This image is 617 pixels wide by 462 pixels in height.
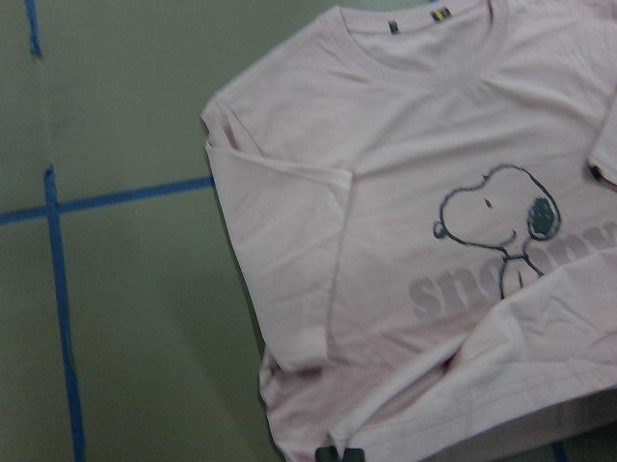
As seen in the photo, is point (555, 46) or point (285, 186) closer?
point (285, 186)

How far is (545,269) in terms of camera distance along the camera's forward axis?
395mm

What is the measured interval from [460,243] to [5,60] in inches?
18.12

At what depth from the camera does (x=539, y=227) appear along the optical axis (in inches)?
15.93

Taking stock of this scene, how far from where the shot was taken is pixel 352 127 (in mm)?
415

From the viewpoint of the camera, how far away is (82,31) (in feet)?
1.42

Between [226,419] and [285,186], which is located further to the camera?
[285,186]

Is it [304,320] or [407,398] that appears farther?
[304,320]

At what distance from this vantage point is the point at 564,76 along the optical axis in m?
0.44

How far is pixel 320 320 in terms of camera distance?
0.37 metres

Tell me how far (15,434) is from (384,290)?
0.32m

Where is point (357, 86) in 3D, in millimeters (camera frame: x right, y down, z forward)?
(46, -140, 424)

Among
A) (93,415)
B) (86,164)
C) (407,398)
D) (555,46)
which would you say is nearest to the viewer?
(407,398)

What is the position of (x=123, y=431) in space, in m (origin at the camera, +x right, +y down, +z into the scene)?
(-0.146, 0.157, 0.354)

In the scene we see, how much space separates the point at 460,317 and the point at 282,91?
0.848 ft

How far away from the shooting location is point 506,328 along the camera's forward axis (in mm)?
318

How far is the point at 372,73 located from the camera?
42.5 centimetres

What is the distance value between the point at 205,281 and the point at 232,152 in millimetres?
116

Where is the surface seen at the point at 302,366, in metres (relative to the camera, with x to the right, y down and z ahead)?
(-0.005, 0.106, 0.358)

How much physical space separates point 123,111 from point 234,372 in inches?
10.18

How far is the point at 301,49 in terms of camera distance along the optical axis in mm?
429

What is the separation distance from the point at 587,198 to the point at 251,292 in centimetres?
31.8

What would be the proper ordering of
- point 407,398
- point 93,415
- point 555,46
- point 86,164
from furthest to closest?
point 555,46 > point 86,164 > point 93,415 > point 407,398
